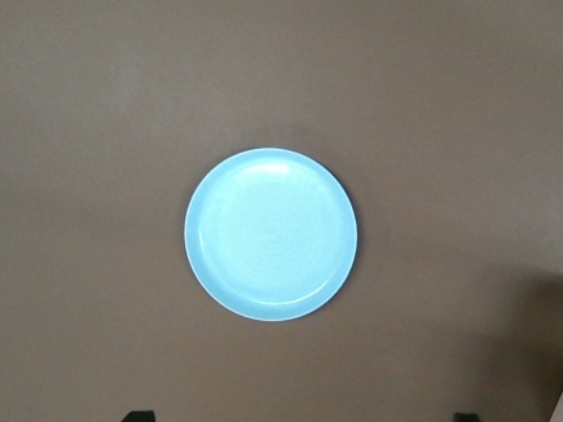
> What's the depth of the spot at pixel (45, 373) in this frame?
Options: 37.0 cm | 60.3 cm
60.3 cm
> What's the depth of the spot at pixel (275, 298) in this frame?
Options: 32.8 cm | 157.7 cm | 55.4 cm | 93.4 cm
55.4 cm
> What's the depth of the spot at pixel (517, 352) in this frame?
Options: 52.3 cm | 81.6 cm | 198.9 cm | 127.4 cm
52.3 cm
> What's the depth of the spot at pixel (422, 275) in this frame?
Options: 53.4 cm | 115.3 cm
53.4 cm
